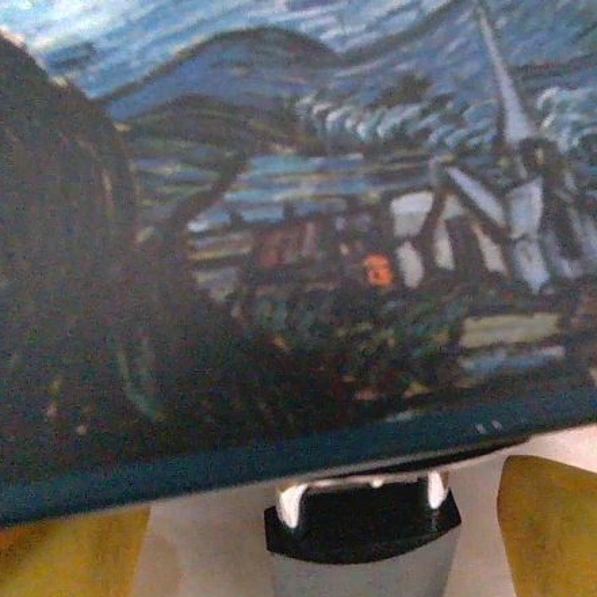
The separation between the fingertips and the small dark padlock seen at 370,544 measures 2.0 centimetres.
